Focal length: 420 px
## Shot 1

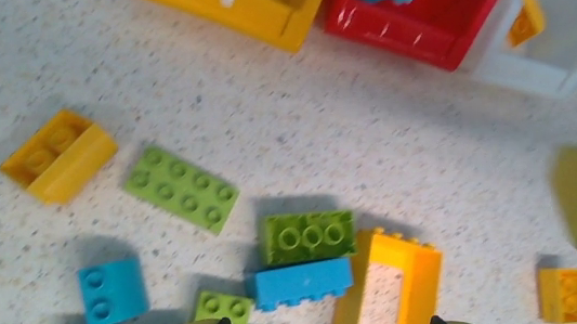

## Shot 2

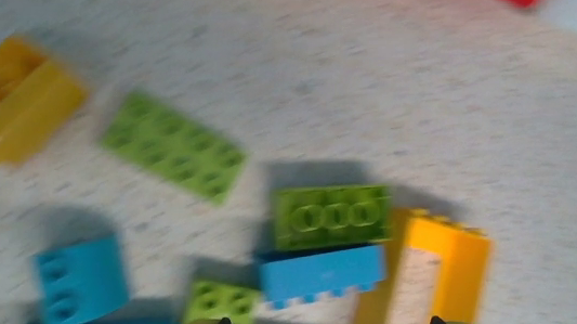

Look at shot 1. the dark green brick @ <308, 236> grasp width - 0.031 m
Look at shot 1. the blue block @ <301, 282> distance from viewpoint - 0.261 m
